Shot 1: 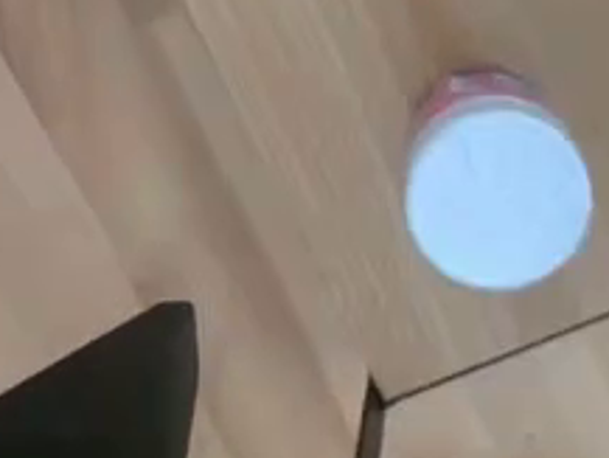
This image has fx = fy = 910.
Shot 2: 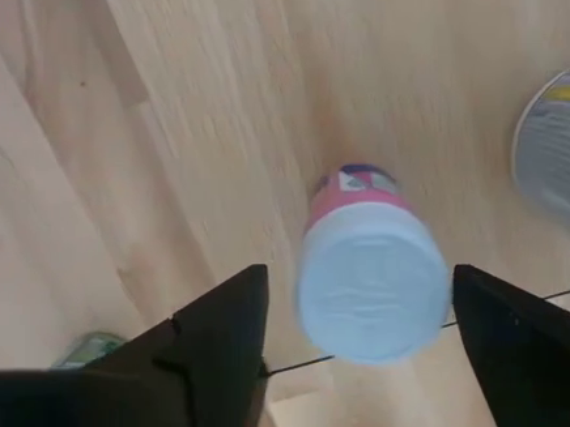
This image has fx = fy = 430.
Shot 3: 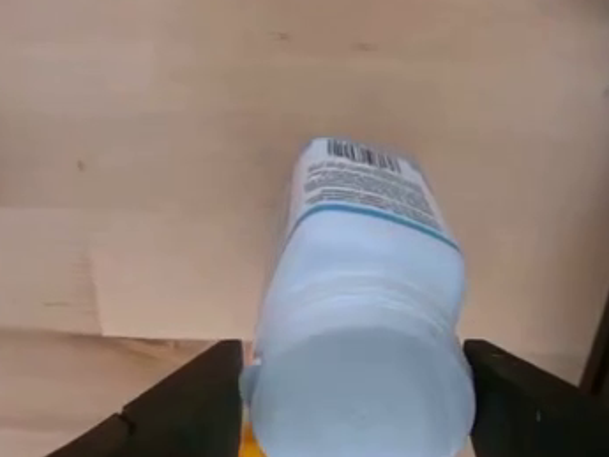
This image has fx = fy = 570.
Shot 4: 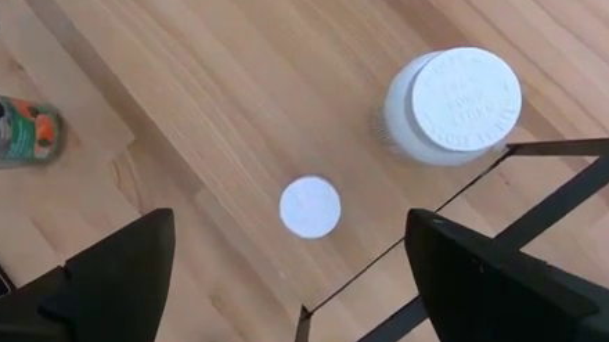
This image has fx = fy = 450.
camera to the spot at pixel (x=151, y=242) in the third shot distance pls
Somewhere near 18.0 centimeters.

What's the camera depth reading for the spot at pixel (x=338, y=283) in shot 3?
10.2 centimeters or so.

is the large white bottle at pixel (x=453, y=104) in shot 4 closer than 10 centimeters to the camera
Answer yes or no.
No

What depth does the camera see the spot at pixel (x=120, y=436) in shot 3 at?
6.6 centimeters or so.

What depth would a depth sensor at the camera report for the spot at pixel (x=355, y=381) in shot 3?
Roughly 9.4 centimeters.

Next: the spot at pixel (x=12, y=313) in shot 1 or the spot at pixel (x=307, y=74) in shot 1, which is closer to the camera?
I'd say the spot at pixel (x=307, y=74) in shot 1.

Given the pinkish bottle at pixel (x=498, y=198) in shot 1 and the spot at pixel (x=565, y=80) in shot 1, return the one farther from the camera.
That would be the spot at pixel (x=565, y=80) in shot 1.

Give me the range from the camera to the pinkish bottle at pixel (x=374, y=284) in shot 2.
Roughly 9.9 centimeters.

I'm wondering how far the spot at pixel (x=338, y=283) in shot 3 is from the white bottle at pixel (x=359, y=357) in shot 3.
I get 1.4 centimeters.

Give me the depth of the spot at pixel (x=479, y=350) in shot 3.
About 9.9 centimeters.

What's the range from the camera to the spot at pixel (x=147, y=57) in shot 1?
About 31.2 centimeters.

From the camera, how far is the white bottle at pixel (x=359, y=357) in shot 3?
Maybe 9.4 centimeters.

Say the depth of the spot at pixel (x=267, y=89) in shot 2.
Estimated at 16.5 centimeters.

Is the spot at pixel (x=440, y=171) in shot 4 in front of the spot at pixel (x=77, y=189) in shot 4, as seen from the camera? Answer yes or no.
Yes

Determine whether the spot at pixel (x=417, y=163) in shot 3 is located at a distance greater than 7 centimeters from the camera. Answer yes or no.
Yes

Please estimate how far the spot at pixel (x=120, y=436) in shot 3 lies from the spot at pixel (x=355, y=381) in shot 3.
approx 4.2 centimeters

